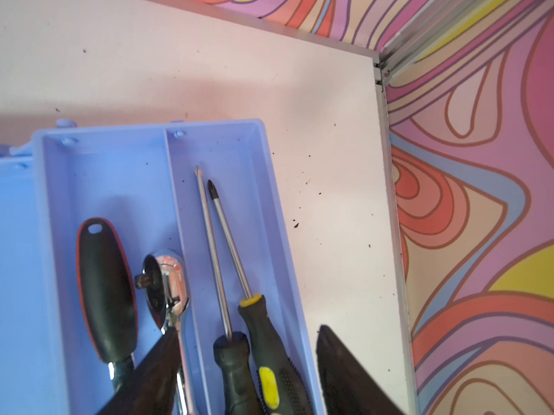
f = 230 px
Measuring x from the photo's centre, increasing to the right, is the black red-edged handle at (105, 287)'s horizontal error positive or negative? negative
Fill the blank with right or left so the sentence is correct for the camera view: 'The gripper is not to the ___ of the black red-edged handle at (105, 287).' left
